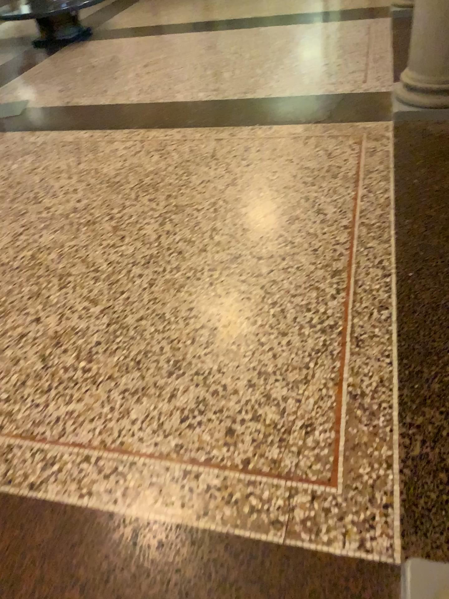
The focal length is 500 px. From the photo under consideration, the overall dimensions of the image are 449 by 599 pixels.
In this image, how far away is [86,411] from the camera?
1.73 m

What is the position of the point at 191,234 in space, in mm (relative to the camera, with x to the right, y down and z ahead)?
(-160, -299, 2510)

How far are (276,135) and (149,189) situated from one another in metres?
0.97

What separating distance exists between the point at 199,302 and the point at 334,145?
5.26 feet

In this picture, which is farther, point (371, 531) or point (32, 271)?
point (32, 271)

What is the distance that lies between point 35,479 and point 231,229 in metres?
1.46

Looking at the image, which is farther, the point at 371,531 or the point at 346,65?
the point at 346,65

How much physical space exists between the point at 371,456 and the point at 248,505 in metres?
0.40

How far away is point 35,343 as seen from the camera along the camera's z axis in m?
2.03

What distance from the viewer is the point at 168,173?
3.08 meters

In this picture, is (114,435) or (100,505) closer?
(100,505)

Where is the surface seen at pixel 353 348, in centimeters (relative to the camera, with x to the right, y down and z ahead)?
(47, 20, 180)

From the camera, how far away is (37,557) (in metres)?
1.35

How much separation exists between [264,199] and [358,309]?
0.99 metres

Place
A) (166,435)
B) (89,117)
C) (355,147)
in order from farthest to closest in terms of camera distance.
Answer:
(89,117), (355,147), (166,435)

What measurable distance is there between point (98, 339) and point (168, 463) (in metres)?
0.67

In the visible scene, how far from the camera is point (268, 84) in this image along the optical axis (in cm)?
414

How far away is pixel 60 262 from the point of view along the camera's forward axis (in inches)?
97.0

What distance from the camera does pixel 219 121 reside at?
3.66m

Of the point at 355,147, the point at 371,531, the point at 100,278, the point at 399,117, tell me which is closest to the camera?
the point at 371,531

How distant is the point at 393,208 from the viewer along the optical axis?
2.47 metres

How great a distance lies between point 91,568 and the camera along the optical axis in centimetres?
131

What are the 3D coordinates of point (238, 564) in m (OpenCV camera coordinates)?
(0.04, 0.70, 1.29)
